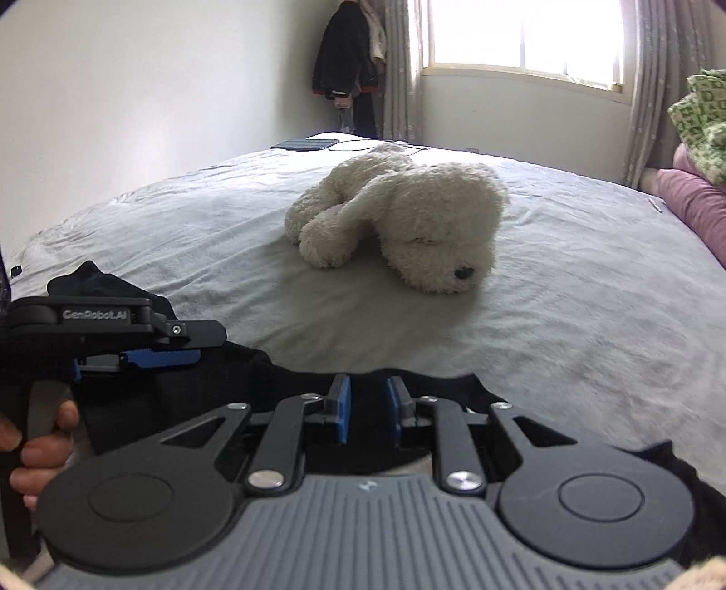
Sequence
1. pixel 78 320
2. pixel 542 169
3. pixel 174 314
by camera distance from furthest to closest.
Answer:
pixel 542 169, pixel 174 314, pixel 78 320

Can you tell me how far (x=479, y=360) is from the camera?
23.3 cm

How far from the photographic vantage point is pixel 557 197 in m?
0.63

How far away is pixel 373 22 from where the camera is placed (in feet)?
5.67

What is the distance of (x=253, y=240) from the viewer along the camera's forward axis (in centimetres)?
42.2

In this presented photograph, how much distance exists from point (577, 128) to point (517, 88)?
1.522ft

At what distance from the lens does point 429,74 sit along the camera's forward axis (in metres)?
1.94

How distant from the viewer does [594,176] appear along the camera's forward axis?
64.82 inches

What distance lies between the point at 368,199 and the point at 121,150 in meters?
1.60

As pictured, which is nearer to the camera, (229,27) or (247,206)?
(247,206)

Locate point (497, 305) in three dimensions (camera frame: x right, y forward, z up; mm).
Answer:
(121, 293, -4)

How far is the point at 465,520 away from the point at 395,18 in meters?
2.56

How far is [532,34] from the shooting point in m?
1.51

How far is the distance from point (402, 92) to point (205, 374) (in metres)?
2.32

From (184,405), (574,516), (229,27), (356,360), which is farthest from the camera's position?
(229,27)

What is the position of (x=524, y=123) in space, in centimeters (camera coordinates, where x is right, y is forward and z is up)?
(102.3, 177.6, 114.4)

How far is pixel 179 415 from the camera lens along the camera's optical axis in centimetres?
18.1

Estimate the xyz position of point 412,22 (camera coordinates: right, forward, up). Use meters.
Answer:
(0.319, 1.680, 1.877)

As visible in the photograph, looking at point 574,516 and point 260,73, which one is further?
point 260,73

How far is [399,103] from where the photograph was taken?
2021 mm

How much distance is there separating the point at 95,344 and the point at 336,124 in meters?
2.60

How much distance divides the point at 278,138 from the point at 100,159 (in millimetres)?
1167

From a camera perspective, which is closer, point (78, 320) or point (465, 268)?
point (78, 320)
